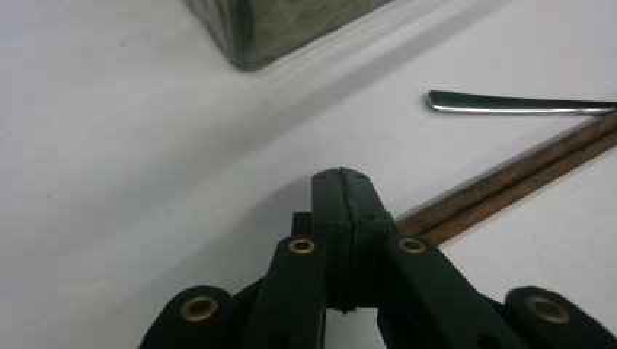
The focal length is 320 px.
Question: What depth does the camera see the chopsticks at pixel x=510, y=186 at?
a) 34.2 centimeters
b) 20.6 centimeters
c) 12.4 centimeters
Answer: c)

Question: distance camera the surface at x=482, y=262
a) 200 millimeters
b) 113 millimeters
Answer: b)

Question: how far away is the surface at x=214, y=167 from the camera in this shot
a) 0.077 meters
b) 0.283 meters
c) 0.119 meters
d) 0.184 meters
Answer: c)

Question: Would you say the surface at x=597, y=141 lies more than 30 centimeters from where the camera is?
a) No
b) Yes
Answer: a)

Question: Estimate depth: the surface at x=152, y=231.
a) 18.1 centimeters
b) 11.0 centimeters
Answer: b)

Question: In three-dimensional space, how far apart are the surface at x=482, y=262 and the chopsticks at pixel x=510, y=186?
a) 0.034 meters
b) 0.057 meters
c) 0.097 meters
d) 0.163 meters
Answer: a)

